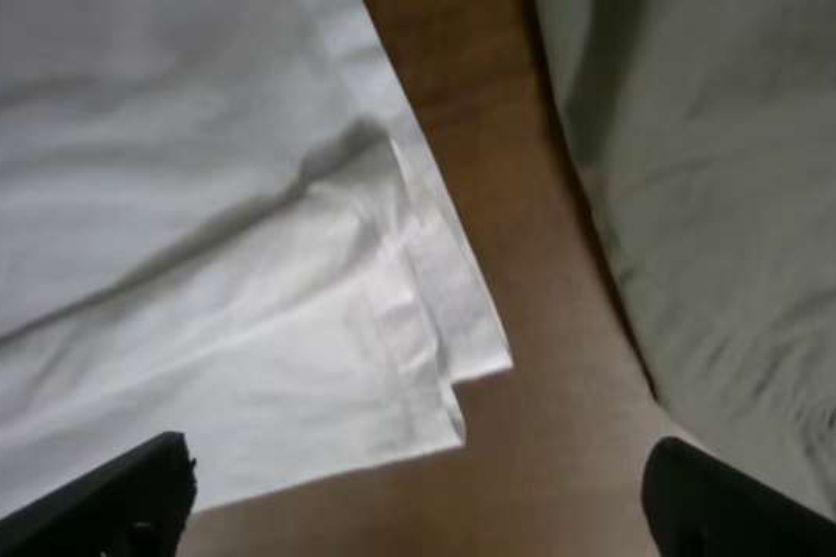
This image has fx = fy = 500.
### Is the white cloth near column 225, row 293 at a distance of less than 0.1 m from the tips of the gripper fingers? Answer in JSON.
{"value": false}

